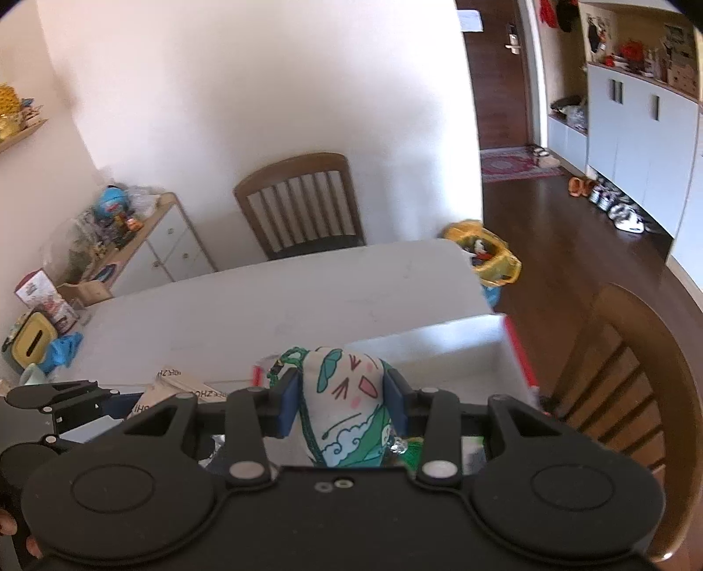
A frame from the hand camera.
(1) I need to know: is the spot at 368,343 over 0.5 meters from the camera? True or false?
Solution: false
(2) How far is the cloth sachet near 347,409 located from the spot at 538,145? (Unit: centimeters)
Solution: 316.8 centimeters
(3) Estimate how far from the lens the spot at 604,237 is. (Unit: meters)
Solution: 1.501 meters
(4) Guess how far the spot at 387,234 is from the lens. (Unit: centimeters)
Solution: 140.8 centimeters
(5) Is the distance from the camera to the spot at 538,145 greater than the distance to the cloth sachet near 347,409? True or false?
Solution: true
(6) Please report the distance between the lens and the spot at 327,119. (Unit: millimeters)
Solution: 1065 millimeters
